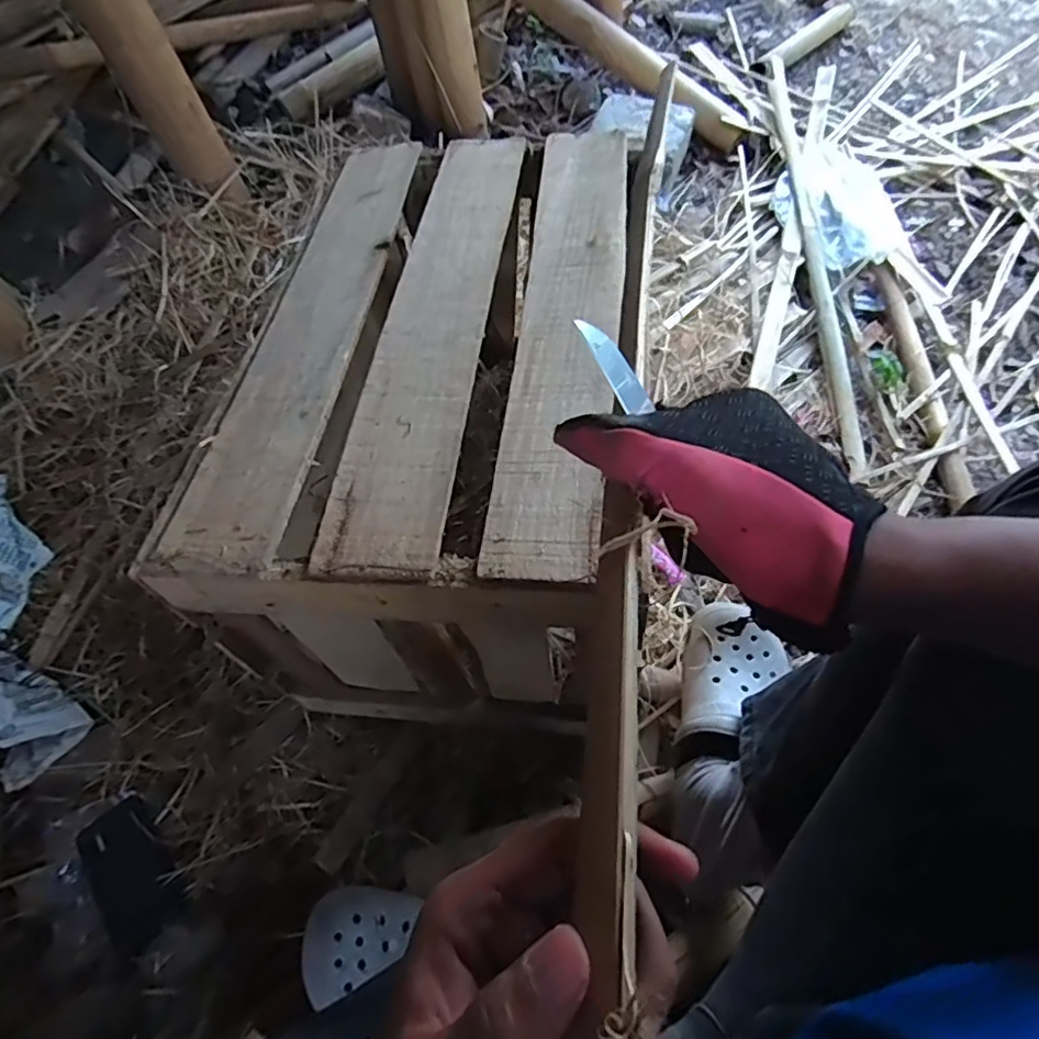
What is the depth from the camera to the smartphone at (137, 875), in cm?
72.9
